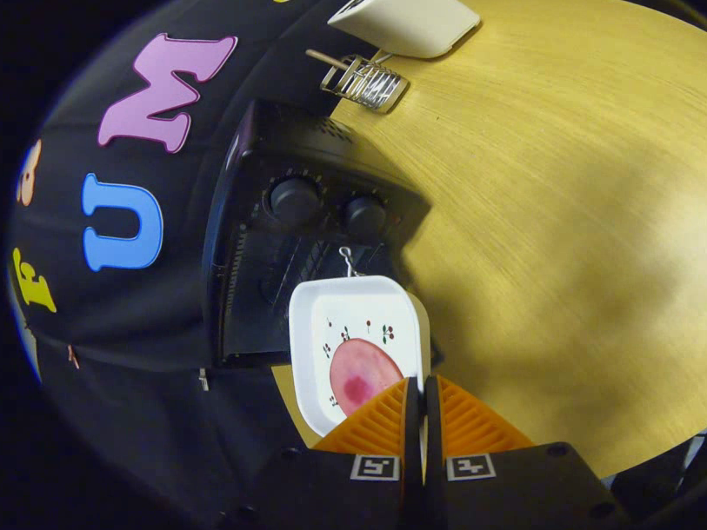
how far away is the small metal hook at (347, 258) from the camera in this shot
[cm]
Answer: 27.8 centimeters
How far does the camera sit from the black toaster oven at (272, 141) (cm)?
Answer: 19.2 centimeters
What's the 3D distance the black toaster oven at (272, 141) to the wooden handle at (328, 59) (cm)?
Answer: 26.9 centimeters
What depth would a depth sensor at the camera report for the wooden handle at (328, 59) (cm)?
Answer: 31.6 centimeters
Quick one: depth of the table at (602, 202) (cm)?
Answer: 14.4 centimeters
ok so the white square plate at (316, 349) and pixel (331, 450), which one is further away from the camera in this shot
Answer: The white square plate at (316, 349)
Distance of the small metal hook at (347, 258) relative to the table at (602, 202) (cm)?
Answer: 23.2 centimeters
